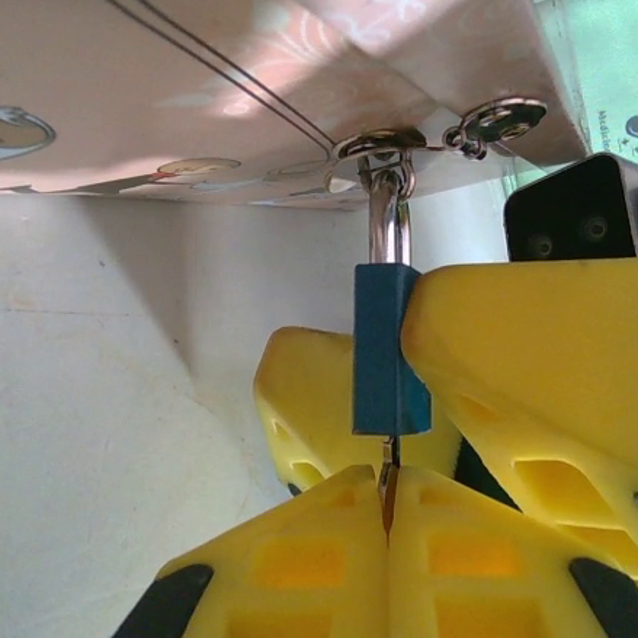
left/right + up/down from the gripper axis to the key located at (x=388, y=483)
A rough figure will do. 0 cm left and 1 cm up should do it.
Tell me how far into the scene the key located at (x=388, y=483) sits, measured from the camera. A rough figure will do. Close to 8 cm.
